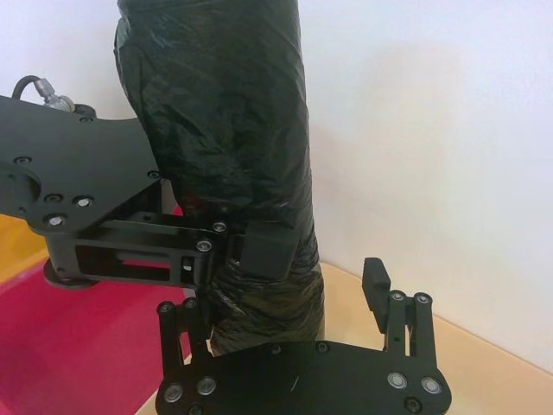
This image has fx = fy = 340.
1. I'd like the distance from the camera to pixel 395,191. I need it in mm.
271 millimetres
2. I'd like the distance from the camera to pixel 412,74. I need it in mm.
223 millimetres
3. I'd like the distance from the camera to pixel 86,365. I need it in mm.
305 millimetres
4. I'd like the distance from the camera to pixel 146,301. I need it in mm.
365 millimetres
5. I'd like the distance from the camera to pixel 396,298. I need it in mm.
152 millimetres
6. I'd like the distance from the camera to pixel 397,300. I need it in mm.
151 millimetres
